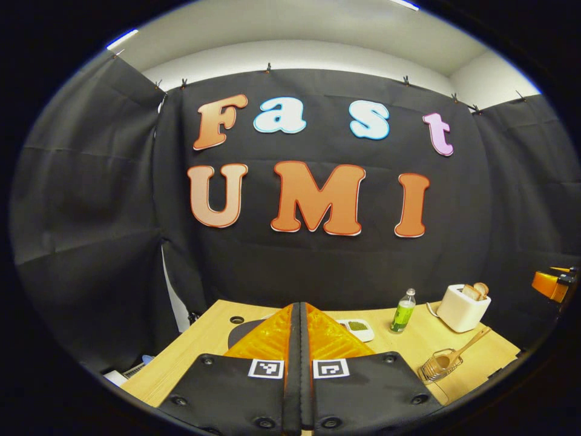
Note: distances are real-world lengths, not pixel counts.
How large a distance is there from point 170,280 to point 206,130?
3.078 feet

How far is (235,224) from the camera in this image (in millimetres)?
809

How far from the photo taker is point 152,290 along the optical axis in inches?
30.46

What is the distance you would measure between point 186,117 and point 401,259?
133.3 cm

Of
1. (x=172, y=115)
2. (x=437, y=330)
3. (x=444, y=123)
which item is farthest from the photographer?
(x=172, y=115)

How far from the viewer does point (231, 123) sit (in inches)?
30.42

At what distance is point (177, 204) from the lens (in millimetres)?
875

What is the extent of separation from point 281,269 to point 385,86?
114.9cm

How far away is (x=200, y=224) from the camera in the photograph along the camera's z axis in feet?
2.798

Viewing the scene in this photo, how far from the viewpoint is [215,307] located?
0.743 m

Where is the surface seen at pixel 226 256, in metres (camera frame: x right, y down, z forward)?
(-0.297, 0.201, 0.844)

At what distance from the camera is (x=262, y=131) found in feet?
2.494

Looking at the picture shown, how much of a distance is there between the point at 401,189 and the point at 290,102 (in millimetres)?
663

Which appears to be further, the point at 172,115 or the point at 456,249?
the point at 172,115

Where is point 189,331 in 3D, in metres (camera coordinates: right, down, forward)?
(-0.375, 0.465, 0.516)

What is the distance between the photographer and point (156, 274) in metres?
0.822

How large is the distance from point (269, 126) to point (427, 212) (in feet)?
2.704

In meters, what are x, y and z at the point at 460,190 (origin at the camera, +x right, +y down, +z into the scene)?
(0.839, -0.160, 0.668)

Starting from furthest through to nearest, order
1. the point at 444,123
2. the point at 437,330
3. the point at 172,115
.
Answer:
the point at 172,115, the point at 444,123, the point at 437,330

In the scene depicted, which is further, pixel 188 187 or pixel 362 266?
pixel 188 187

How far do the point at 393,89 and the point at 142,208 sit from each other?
4.724ft

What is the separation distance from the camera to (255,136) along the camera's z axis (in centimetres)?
76.5
